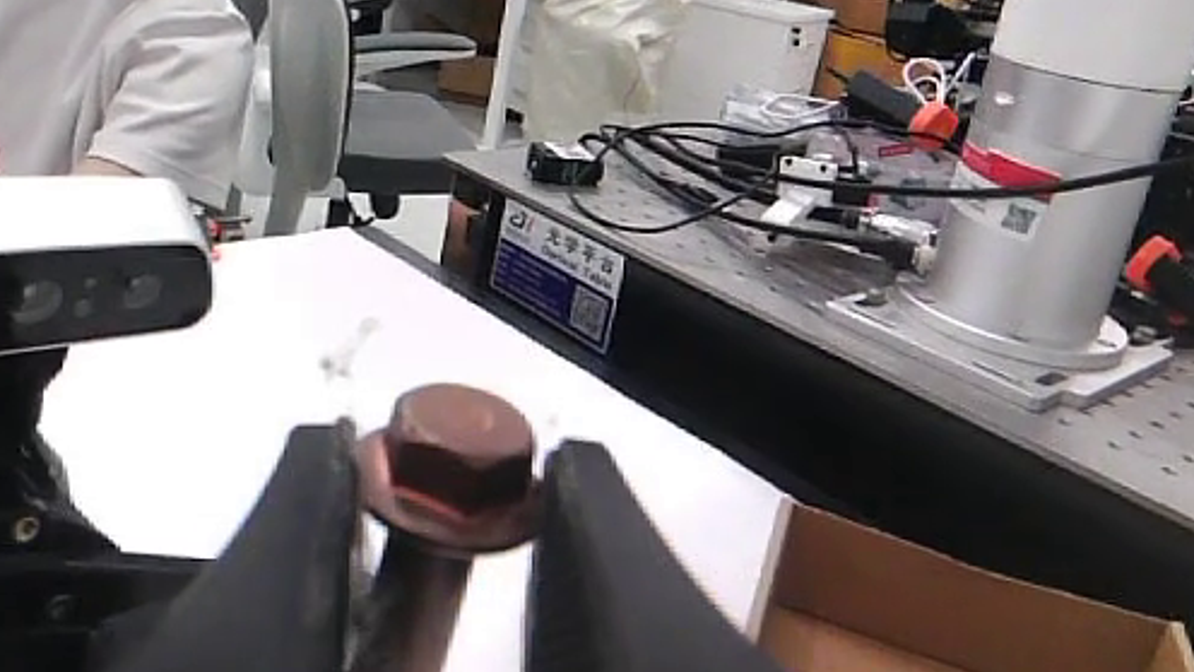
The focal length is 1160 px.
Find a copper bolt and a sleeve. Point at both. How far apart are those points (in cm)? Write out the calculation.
Copper bolt: at (446, 473), depth ~ 11.2 cm
Sleeve: at (174, 112), depth ~ 97.2 cm
Difference in the image plane ~ 24.7 cm
Depth difference = 97.2 - 11.2 = 86.0 cm
Straight-line distance = sqrt(difference in the image plane**2 + depth difference**2) = sqrt(24.7**2 + 86.0**2) = 89.5 cm
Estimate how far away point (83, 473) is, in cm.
52.4
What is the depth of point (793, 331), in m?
0.657
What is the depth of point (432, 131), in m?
2.253
